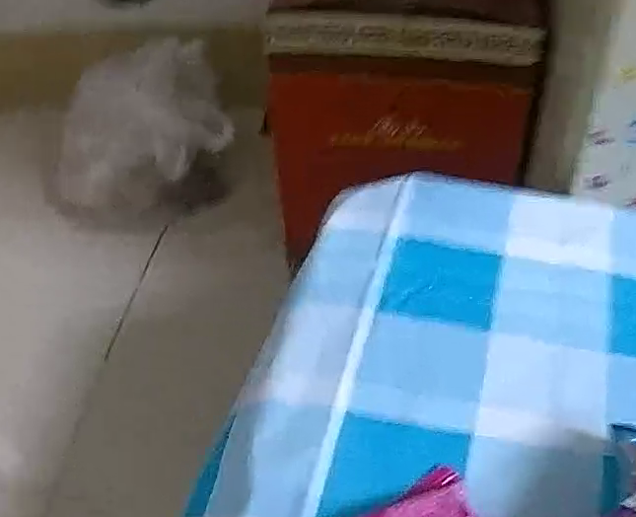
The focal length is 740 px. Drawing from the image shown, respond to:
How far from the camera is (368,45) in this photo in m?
0.55

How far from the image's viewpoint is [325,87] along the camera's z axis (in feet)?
1.90

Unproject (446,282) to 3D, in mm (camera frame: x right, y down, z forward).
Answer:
(61, 11, 351)

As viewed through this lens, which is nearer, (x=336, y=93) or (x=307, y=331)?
(x=307, y=331)

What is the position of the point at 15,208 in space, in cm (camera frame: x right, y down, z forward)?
(-37.7, -7.7, 86.6)

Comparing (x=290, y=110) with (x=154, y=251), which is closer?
(x=290, y=110)

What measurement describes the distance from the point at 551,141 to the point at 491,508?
281 millimetres

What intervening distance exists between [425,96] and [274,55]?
122mm

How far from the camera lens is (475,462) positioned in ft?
0.92

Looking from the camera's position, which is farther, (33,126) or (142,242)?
(33,126)

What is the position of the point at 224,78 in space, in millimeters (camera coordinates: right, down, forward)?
(-128, -242, 959)

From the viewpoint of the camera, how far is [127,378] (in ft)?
2.19

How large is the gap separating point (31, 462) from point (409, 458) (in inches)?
17.90

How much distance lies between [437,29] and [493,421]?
1.113 ft

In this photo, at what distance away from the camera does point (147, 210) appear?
2.735 ft

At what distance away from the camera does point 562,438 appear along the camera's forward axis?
0.28m

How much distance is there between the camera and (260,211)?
0.82 m

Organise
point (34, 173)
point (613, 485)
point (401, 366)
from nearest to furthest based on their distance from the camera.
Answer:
point (613, 485)
point (401, 366)
point (34, 173)

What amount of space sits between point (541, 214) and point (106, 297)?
499mm

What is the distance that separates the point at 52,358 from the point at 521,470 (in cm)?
54.3

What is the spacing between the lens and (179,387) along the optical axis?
25.89 inches

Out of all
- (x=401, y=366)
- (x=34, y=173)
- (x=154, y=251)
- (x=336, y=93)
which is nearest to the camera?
(x=401, y=366)

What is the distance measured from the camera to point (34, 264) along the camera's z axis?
79.0cm
